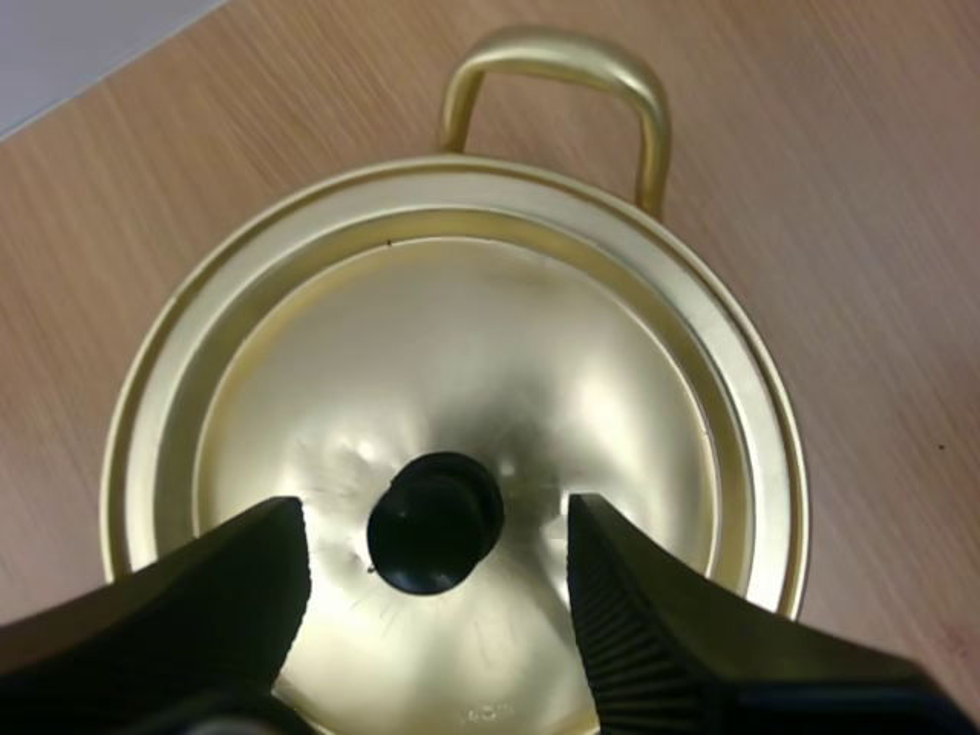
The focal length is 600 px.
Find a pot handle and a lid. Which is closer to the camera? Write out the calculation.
Pot handle: at (536, 52), depth ≈ 11.8 cm
Lid: at (487, 313), depth ≈ 14.6 cm
Compare the depths: 11.8 < 14.6
Answer: pot handle
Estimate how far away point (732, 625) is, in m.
0.066
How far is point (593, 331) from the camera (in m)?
0.144
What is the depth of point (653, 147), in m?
0.129
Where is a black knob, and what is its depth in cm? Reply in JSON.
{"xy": [437, 521], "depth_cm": 11.3}
